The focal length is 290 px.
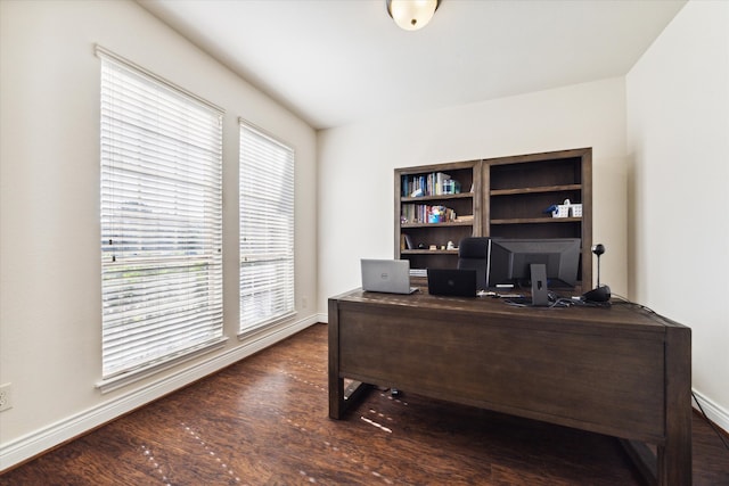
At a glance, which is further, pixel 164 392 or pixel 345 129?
pixel 345 129

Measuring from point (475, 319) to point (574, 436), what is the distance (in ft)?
3.11

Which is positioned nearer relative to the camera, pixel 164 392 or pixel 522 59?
pixel 164 392

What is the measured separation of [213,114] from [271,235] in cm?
129

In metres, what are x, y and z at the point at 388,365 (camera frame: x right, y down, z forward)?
(0.15, 0.73, 1.70)

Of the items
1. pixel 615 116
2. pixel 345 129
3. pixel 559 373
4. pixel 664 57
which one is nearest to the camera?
pixel 559 373

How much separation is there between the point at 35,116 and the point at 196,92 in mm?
1079

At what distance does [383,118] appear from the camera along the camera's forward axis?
12.2 feet

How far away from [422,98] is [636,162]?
83.7 inches

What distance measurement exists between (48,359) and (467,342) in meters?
2.27

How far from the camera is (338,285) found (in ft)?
13.0

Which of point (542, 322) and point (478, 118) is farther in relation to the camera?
point (478, 118)

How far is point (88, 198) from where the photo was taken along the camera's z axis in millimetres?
1708

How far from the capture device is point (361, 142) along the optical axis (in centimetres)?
383

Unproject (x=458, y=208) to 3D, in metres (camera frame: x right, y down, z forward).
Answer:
(1.10, -0.40, 3.36)

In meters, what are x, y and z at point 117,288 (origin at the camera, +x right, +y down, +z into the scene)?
(-1.59, 0.29, 1.85)

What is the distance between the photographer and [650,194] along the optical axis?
2.39 m

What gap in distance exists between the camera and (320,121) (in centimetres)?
377

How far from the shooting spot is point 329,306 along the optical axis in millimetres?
1816

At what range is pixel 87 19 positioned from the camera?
5.57ft

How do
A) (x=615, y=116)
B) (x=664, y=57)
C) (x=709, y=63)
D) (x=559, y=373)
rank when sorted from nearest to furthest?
(x=559, y=373)
(x=709, y=63)
(x=664, y=57)
(x=615, y=116)

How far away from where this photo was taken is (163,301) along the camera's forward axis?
2.10 meters

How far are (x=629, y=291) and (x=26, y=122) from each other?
15.2 ft
